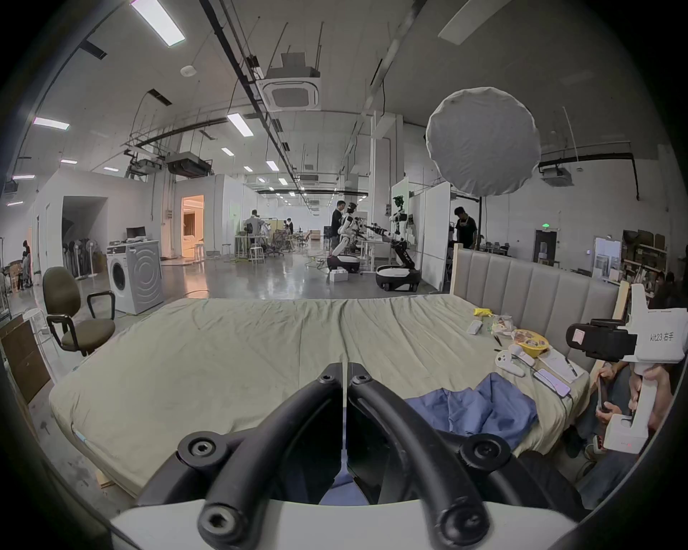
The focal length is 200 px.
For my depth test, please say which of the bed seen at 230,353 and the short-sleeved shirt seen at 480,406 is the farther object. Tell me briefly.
The bed, by depth.
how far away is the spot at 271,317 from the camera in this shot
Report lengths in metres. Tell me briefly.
Approximately 0.95 m.
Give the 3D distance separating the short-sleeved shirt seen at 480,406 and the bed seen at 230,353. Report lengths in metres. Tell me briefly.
It's about 0.79 m.
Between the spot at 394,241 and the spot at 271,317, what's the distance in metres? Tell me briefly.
Straight line: 2.54 m.
